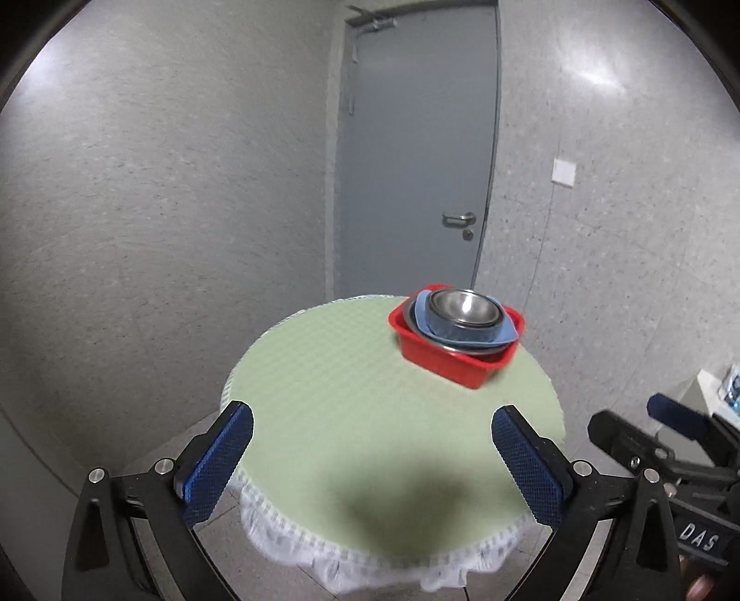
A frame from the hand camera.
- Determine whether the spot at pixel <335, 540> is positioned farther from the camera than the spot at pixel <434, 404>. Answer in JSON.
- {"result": false}
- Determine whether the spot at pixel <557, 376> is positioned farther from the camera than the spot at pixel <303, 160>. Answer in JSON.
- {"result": false}
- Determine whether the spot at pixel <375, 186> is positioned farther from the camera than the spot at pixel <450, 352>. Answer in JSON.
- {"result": true}
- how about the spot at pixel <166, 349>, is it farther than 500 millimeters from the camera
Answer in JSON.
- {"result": true}
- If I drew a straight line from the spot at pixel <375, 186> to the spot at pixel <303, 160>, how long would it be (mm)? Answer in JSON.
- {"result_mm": 432}
